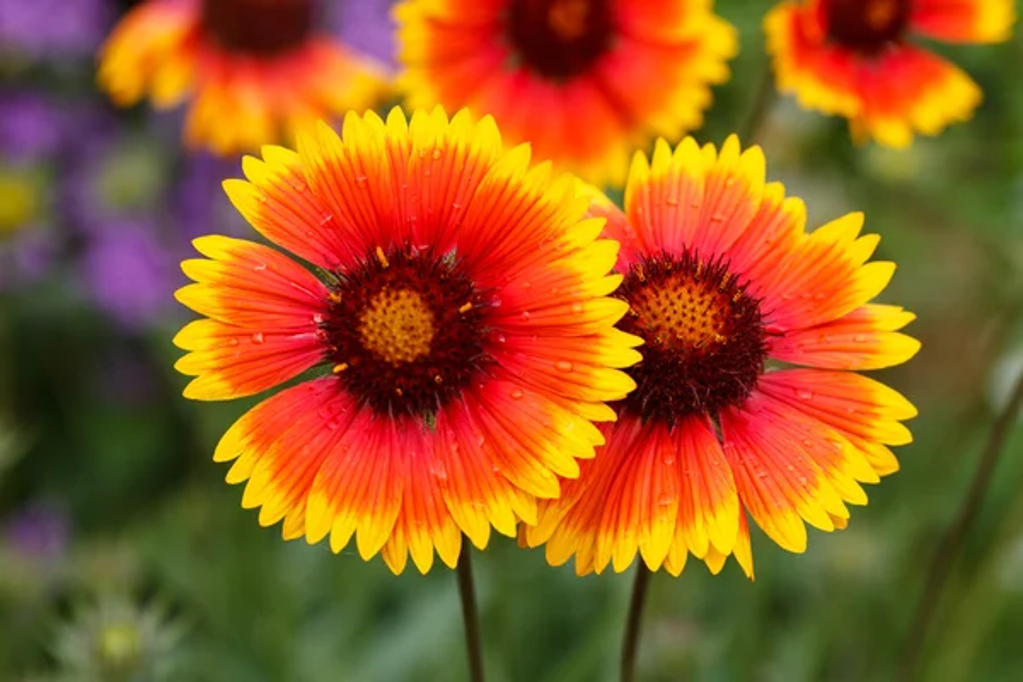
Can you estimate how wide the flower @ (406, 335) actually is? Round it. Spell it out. Seven centimetres.
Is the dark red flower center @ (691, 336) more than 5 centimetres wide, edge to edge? Nope.
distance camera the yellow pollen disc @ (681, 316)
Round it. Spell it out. Twenty-nine centimetres.
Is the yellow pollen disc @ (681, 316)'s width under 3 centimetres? Yep.
